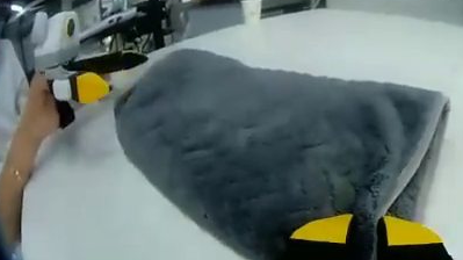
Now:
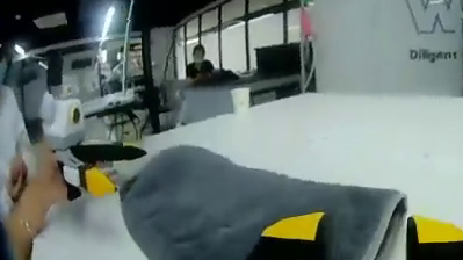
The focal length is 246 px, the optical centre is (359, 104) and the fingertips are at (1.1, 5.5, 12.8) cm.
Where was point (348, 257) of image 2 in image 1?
[389, 162]
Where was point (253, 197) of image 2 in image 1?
[274, 98]
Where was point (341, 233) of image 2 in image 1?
[380, 135]
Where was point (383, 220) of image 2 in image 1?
[430, 123]
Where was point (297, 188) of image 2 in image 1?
[326, 86]
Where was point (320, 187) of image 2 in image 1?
[353, 85]
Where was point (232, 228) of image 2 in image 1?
[255, 129]
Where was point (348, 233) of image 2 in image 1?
[388, 135]
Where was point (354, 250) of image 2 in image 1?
[396, 155]
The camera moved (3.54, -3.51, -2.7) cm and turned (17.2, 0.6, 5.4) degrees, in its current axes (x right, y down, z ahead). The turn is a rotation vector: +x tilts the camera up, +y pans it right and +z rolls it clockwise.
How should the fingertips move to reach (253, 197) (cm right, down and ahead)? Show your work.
Match in image 1: (274, 98)
Lens distortion: too large to triangulate
Depth: about 22.9 cm
Right of the camera: about -11.1 cm
Down from the camera: about 9.8 cm
From the fingertips = (right, down, depth) - fingertips = (-11.1, 9.8, 22.9) - (1.1, 5.5, 12.8) = (-12.2, 4.3, 10.1) cm
Would the fingertips close on that exact spot? no
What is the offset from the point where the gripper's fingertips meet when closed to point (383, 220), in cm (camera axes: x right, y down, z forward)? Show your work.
Match in image 1: (430, 123)
Lens distortion: large, but it mostly cancels out here
Corrected for the turn = (430, 123) rotated by (-17.2, -0.6, -5.4) degrees = (437, 194)
Parallax in x = 437 - 383 = 54 px
Pixels from centre = 437 - 359 = 78 px
Depth = (focal length * move right - pixels from centre * move ahead) / parallax = (246 * 3.54 - 78 * (-2.7)) / 54 = (870.84 - (-210.6)) / 54 = 1081.44 / 54 = 20.0 cm
Right of the camera: about 2.2 cm
Down from the camera: about 10.2 cm
From the fingertips = (right, down, depth) - fingertips = (2.2, 10.2, 20.0) - (1.1, 5.5, 12.8) = (1.1, 4.7, 7.2) cm
Would the fingertips close on that exact spot? no
